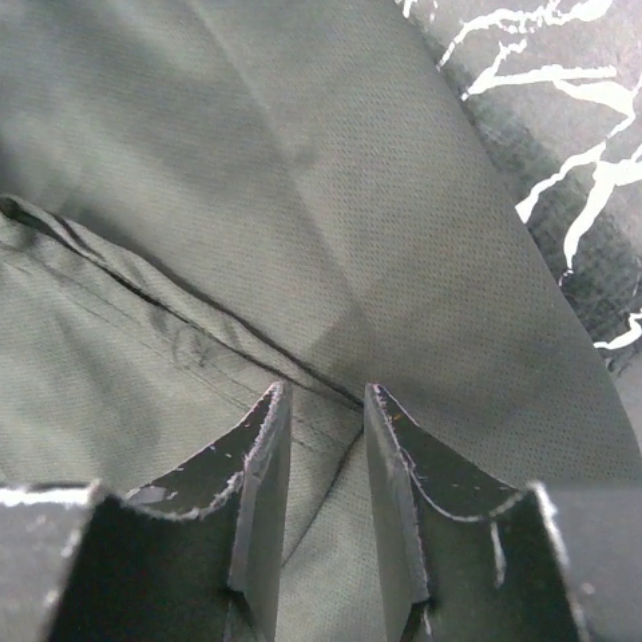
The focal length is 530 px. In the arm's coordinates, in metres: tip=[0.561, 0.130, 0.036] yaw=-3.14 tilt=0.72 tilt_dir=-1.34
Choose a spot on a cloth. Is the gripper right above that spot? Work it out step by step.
Cloth: at (272, 193)
Spot straight below the gripper: (339, 377)
Error right in the picture ≈ -0.022 m
Error up in the picture ≈ 0.058 m
Picture right, in the arm's axes = (cos(yaw), sin(yaw)) = (cos(-3.14), sin(-3.14)) = (-1.000, -0.002)
Picture up, in the arm's axes = (-sin(yaw), cos(yaw)) = (0.002, -1.000)
Move = error right × picture right + error up × picture up = -0.022 × (-1.000, -0.002) + 0.058 × (0.002, -1.000) = (0.022, -0.058) m
Target = tip + move = (0.561, 0.130) + (0.022, -0.058) = (0.583, 0.072) m
Distance to move = √(0.022² + (-0.058)²) = 0.062 m
Lined up (within 0.02 m)? 0.062 ≥ 0.02, so no
